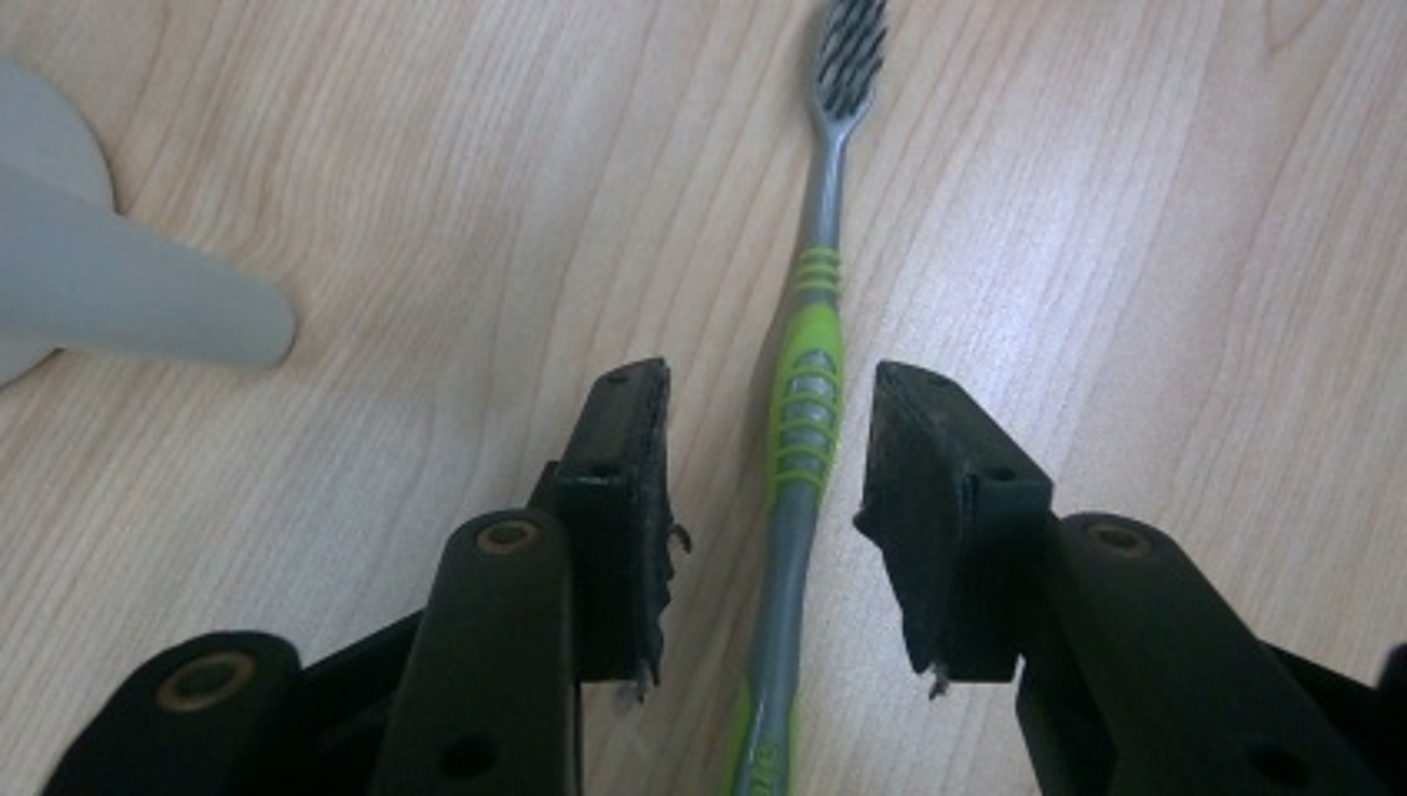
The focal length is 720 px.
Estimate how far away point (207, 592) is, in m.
0.14
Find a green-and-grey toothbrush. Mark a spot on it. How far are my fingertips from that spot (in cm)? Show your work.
Where the fingertips would meet: pixel (769, 439), depth ≈ 11.2 cm
Green-and-grey toothbrush: pixel (804, 422), depth ≈ 12.9 cm
Forward = object depth - fingertip depth = 12.9 - 11.2 = 1.7 cm
Right of the fingertips ≈ 0.8 cm
Down from the fingertips ≈ -0.2 cm
Distance = sqrt(forward^2 + right^2 + down^2) = sqrt(1.7^2 + 0.8^2 + (-0.2)^2) = 1.9 cm
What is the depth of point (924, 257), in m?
0.14
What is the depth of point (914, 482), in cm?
8.5
